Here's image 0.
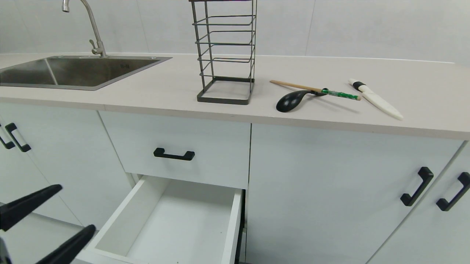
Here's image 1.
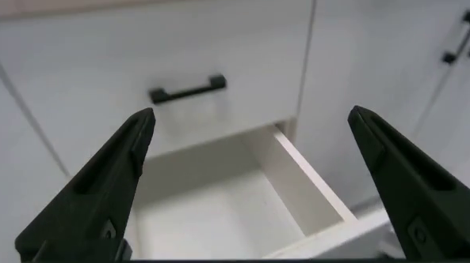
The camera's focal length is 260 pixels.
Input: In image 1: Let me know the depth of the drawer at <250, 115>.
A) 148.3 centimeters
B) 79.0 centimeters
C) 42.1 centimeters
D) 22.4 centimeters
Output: C
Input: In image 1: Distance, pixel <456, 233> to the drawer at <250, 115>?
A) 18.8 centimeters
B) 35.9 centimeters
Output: B
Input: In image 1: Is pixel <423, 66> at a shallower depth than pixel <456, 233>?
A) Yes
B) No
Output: B
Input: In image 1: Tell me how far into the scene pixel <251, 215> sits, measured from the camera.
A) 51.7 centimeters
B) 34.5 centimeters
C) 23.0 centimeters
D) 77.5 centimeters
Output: A
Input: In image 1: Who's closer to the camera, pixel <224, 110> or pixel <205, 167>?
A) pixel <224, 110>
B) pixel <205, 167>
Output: A
